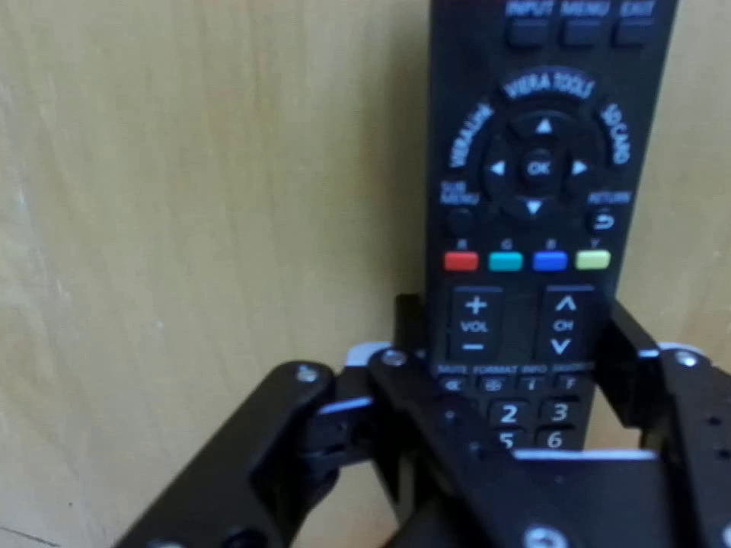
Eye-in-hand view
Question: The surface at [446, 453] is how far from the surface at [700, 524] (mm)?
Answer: 35

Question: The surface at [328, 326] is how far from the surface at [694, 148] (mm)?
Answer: 118

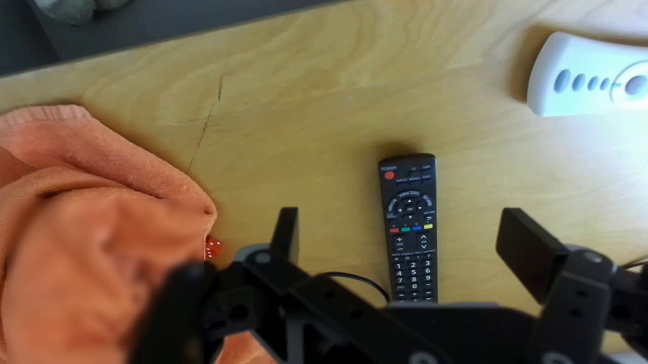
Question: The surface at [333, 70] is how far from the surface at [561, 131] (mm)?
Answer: 207

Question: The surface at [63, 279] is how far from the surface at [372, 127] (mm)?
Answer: 284

